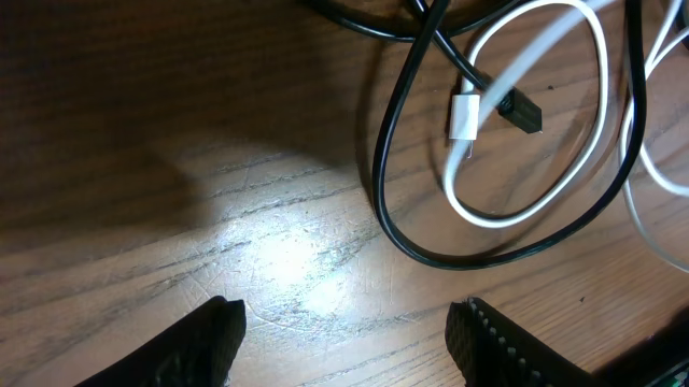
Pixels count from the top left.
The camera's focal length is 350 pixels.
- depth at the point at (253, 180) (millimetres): 118
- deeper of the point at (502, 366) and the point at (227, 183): point at (227, 183)
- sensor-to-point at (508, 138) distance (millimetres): 152
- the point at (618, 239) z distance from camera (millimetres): 208
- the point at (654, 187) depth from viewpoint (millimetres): 204
